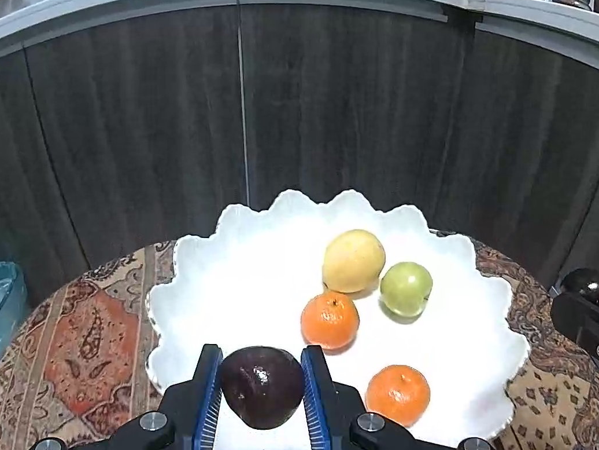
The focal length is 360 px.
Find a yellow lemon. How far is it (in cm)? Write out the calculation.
Location: (352, 261)
Edges: (323, 254), (382, 269)
Apparent size = √((382 − 323)² + (269 − 254)²) = 61 px
Physical size ≈ 5.4 cm
Depth = focal length × physical size / apparent size = 360 × 5.4 / 61 = 31.9 cm
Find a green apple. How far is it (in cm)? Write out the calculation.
Location: (406, 289)
Edges: (391, 315), (417, 263)
Apparent size = √((417 − 391)² + (315 − 263)²) = 58 px
Physical size ≈ 4.9 cm
Depth = focal length × physical size / apparent size = 360 × 4.9 / 58 = 30.4 cm
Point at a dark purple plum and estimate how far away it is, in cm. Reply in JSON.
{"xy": [263, 386], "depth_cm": 10.0}
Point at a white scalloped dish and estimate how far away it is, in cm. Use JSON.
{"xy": [266, 242], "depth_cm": 33.9}
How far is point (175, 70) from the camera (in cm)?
54.0
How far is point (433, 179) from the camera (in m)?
0.732
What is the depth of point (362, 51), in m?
0.543
